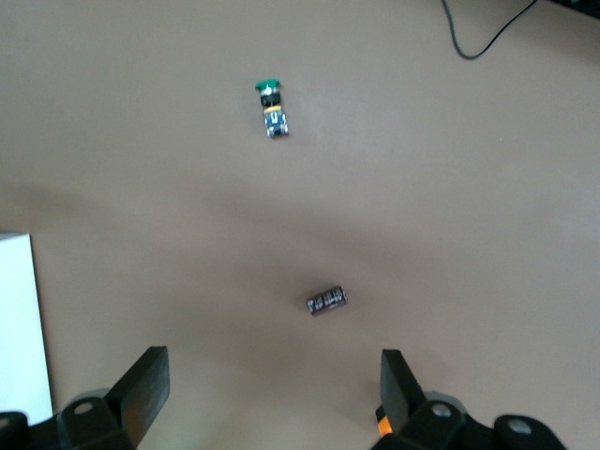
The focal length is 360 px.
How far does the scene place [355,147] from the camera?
0.562 m

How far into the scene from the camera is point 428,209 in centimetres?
57.5

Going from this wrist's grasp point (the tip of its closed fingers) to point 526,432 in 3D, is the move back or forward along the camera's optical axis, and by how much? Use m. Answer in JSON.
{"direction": "back", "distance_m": 0.071}

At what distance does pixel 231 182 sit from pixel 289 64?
200 millimetres

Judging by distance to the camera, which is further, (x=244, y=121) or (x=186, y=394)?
(x=186, y=394)

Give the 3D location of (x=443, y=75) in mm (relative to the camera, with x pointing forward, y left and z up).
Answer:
(538, -211, 226)

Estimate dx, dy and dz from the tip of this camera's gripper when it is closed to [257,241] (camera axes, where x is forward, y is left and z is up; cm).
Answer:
(43.1, 6.3, 3.5)

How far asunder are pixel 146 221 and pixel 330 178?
0.309m

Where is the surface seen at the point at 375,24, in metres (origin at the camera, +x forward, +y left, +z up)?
(0.529, -0.107, 0.296)

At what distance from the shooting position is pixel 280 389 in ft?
2.108

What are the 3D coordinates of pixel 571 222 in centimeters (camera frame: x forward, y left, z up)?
(57.1, -42.7, 0.6)

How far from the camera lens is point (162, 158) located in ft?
1.886

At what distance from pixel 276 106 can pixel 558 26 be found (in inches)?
16.70

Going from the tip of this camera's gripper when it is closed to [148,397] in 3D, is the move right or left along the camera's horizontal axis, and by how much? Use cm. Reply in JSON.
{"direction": "left", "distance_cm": 4.5}

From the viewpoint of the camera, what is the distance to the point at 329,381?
0.636 meters

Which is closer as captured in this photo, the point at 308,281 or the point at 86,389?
the point at 308,281

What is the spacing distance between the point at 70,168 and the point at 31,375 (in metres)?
0.356

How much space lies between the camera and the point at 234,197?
58.2cm

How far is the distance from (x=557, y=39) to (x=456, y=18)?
0.151 metres

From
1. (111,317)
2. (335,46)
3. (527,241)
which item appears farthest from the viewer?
(111,317)

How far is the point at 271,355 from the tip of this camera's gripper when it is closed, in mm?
498

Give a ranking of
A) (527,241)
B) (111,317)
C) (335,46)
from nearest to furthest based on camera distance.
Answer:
(335,46) < (527,241) < (111,317)

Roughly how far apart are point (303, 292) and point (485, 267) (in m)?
0.301

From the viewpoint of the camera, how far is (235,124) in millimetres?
561

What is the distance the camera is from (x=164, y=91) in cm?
55.6

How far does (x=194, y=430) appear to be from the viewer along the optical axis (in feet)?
2.179
